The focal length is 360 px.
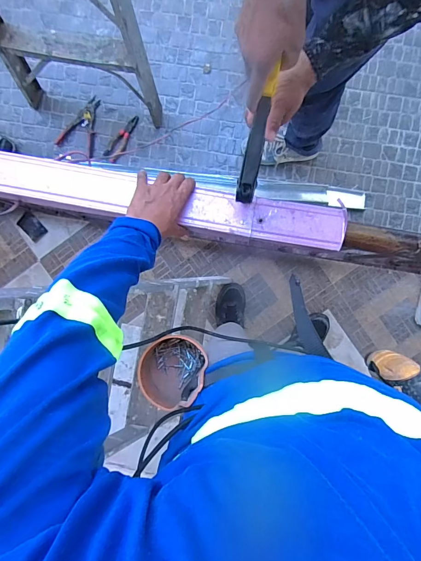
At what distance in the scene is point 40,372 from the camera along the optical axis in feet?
0.90

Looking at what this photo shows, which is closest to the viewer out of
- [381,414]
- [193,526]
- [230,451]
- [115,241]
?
[193,526]

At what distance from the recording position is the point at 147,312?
38.18 inches

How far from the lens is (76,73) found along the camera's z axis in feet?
4.63

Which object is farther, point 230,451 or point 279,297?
point 279,297

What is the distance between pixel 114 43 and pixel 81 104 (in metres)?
0.38

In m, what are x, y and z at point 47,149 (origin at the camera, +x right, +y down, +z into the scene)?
(-0.660, -0.528, 1.441)

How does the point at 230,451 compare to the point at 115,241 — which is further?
the point at 115,241

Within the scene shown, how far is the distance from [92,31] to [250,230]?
127.9cm

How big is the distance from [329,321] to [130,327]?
809 millimetres

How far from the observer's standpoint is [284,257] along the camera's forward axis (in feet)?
4.65

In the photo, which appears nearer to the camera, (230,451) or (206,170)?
(230,451)

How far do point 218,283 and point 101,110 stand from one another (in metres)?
0.82

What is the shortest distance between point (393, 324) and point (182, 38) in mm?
1383

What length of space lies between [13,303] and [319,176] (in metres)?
1.20

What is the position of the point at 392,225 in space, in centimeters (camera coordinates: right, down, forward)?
(70.4, -21.2, 138.1)

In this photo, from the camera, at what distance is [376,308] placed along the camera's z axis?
141.8 cm

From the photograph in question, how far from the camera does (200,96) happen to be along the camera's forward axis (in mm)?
1374

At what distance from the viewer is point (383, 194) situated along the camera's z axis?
1380 millimetres

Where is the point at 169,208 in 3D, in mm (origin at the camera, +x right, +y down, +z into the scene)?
(-64, -112, 558)

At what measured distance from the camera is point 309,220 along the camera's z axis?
2.027 ft

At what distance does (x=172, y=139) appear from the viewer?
140.1cm

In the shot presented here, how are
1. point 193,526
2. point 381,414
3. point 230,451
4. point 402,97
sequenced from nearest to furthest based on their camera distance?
point 193,526 < point 230,451 < point 381,414 < point 402,97
